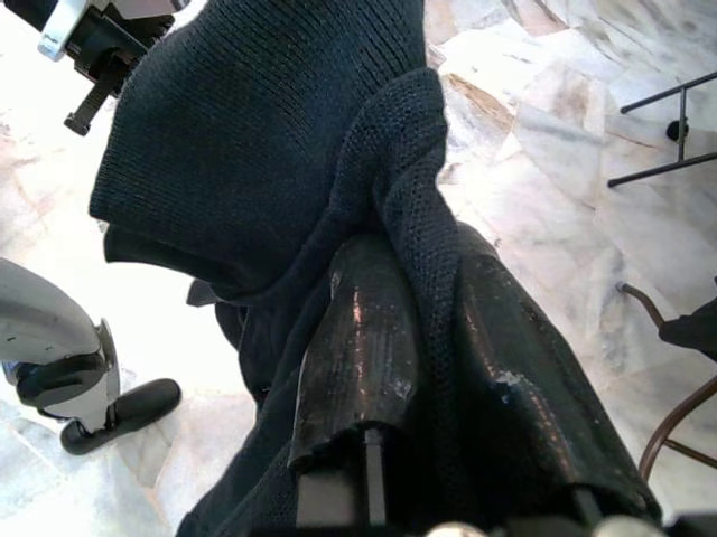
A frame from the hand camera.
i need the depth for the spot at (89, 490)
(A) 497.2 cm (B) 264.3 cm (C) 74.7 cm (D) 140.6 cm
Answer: C
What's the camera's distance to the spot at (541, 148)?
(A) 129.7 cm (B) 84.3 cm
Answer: A
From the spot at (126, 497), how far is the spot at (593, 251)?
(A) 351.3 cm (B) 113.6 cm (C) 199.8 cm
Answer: B
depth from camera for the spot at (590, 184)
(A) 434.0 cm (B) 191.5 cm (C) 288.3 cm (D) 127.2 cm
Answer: D
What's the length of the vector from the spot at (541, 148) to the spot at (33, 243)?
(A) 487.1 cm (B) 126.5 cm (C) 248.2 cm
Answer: B
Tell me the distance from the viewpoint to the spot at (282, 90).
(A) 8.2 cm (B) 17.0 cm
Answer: A
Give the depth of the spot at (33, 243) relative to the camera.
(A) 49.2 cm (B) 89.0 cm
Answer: B
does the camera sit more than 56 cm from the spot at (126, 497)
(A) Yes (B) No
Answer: A
